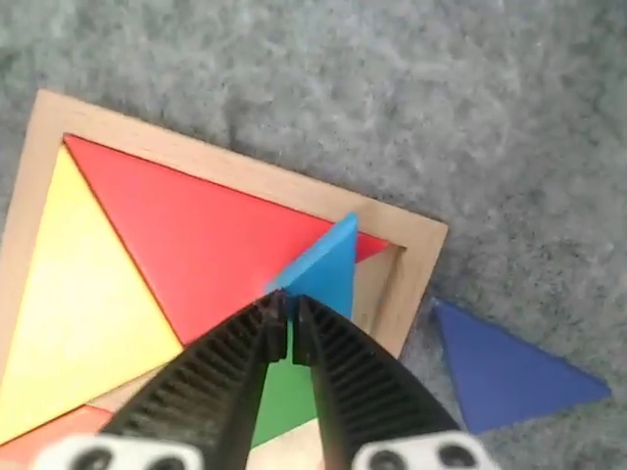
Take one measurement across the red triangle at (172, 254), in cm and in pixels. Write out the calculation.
True size ≈ 3.8 cm
Edges: (157, 301), (199, 178)
Size in pixels = sqrt((199 - 157)^2 + (301 - 178)^2) = 130 px
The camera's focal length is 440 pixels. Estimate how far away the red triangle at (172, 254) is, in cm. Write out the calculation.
Depth = focal length * true size / size in pixels = 440 * 3.8 / 130 = 12.9 cm
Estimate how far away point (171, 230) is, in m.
0.128
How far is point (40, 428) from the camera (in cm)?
13.8
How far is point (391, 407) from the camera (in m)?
0.087
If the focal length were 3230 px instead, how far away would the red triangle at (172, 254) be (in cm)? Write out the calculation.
Depth = focal length * true size / size in pixels = 3230 * 3.8 / 130 = 94.4 cm
